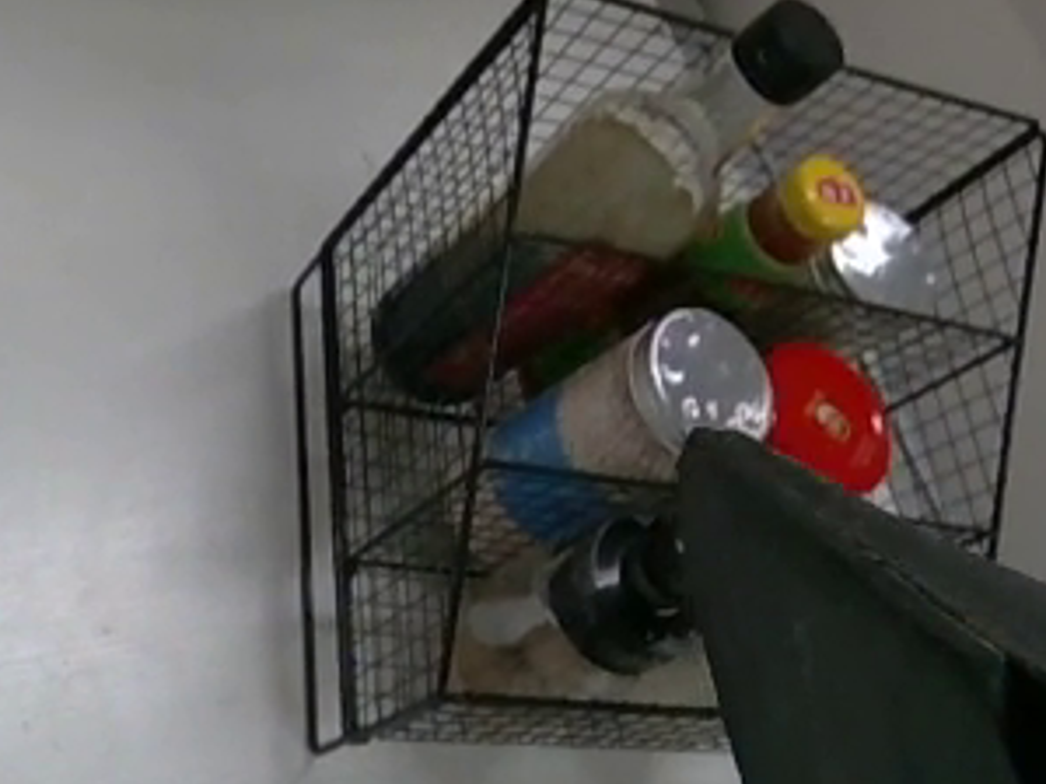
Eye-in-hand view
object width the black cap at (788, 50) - 33mm
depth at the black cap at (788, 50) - 439mm
